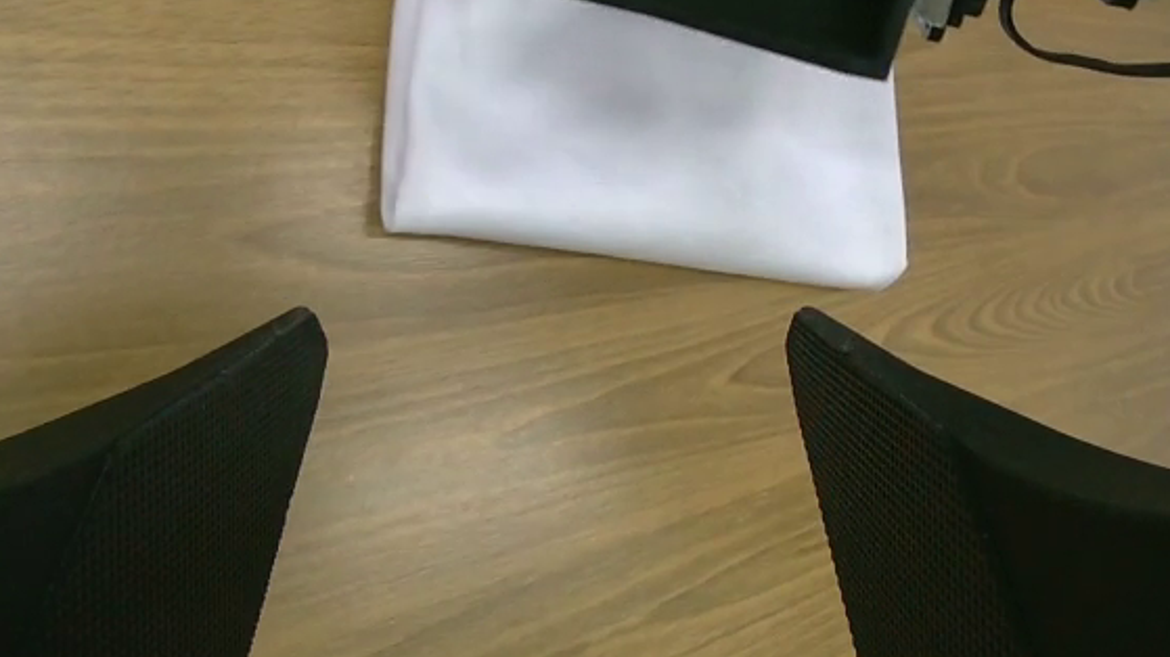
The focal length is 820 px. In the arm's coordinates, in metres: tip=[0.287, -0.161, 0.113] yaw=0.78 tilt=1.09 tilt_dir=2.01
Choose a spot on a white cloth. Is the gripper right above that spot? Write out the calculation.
White cloth: pixel (559, 122)
Where the gripper would land: (370, 326)
Gap right in the image ≈ 0.048 m
Gap up in the image ≈ 0.060 m
Image right, in the arm's axes = (cos(yaw), sin(yaw)) = (cos(0.78), sin(0.78)) = (0.711, 0.703)
Image up, in the arm's axes = (-sin(yaw), cos(yaw)) = (-0.703, 0.711)
Move = gap right × image right + gap up × image up = 0.048 × (0.711, 0.703) + 0.060 × (-0.703, 0.711) = (-0.008, 0.076) m
New position = tip + move = (0.287, -0.161) + (-0.008, 0.076) = (0.279, -0.085) m
Distance to move = √((-0.008)² + 0.076²) = 0.076 m
Lined up (within 0.02 m)? 0.076 ≥ 0.02, so no
